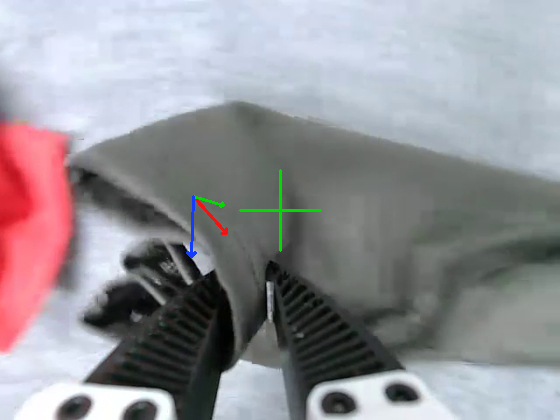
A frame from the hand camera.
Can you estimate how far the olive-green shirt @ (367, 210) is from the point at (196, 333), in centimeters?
14.2 cm

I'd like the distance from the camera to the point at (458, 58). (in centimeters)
20.7 cm

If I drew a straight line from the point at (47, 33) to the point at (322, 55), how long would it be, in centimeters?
13.5 cm

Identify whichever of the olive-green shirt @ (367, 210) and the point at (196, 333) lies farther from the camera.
the olive-green shirt @ (367, 210)

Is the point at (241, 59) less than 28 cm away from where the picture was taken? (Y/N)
Y

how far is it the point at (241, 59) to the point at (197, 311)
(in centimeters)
13.9 cm

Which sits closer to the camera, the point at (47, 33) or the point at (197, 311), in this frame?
the point at (197, 311)

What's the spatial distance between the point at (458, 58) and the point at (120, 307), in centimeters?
22.2 cm

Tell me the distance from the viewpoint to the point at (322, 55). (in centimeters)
20.1 cm

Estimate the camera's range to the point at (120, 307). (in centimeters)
21.6 cm

